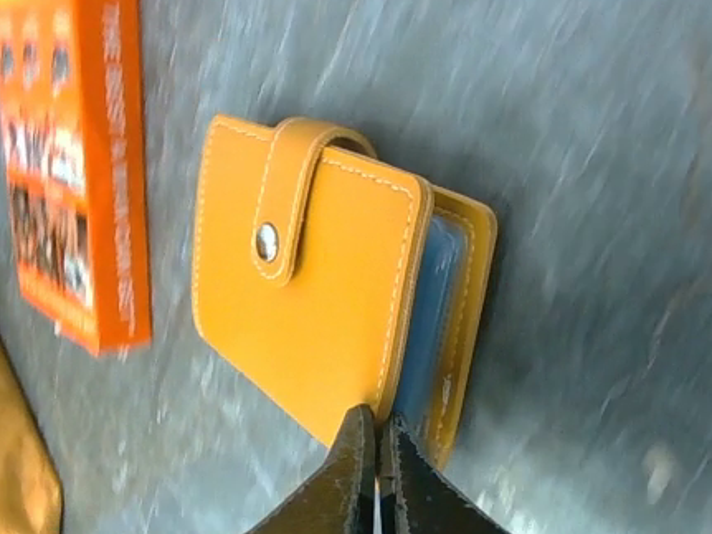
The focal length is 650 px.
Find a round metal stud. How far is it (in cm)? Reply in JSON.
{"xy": [266, 242], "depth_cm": 16.6}
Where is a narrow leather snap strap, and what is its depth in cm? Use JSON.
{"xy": [299, 139], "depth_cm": 15.4}
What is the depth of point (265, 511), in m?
0.242
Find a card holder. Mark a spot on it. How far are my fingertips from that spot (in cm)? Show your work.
Where the fingertips would meet: at (377, 424), depth ~ 14.9 cm
Card holder: at (311, 228), depth ~ 15.6 cm
Ahead = object depth - fingertip depth = 15.6 - 14.9 = 0.7 cm
Right of the fingertips ~ -1.6 cm
Down from the fingertips ~ -4.6 cm
Straight-line distance = sqrt(ahead**2 + right**2 + down**2) = sqrt(0.7**2 + (-1.6)**2 + (-4.6)**2) = 4.9 cm
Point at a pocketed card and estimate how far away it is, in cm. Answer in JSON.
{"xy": [446, 242], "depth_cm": 13.7}
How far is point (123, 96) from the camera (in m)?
0.241
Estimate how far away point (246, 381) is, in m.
0.233
